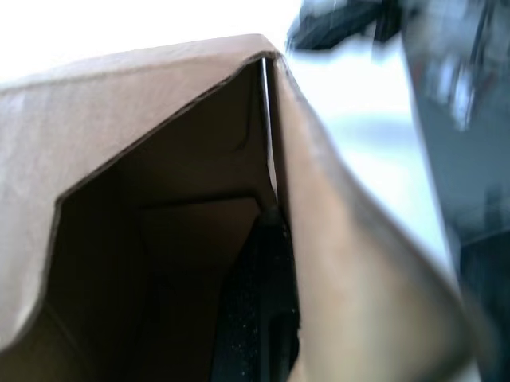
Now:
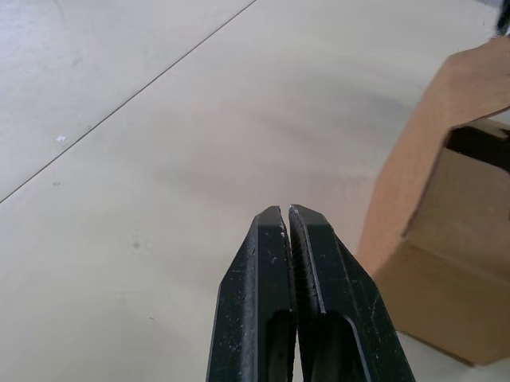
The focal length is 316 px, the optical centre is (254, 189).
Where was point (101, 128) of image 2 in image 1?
out of view
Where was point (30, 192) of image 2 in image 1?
out of view
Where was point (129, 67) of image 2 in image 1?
out of view
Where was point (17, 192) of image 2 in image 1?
out of view
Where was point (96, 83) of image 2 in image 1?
out of view
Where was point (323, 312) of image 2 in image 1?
on the gripper
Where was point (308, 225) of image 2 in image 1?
on the gripper
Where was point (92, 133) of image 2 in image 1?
out of view
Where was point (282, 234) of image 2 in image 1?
on the gripper
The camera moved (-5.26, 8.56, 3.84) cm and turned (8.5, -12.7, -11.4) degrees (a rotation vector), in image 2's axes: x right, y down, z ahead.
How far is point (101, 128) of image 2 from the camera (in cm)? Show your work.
Same point in image 1: out of view, so can't triangulate
Depth by eye ~ 19.4 cm
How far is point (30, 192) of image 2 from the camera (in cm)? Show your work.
Same point in image 1: out of view, so can't triangulate
Depth by eye ~ 15.9 cm
